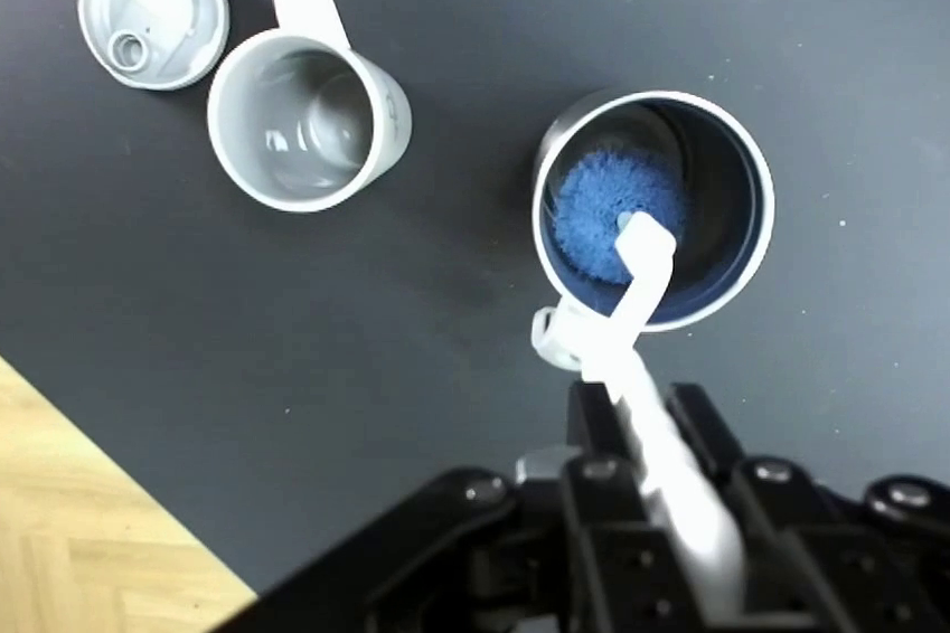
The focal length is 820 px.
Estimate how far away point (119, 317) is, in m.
0.56
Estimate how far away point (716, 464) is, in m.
0.14
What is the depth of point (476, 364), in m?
0.55
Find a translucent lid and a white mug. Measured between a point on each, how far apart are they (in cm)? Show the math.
Translucent lid: at (153, 10), depth ≈ 49.2 cm
White mug: at (307, 114), depth ≈ 50.3 cm
Offset across the image ≈ 10.7 cm
Depth offset = 50.3 - 49.2 = 1.1 cm
Total distance = √(offset across the image² + depth offset²) = √(10.7² + 1.1²) = 10.8 cm
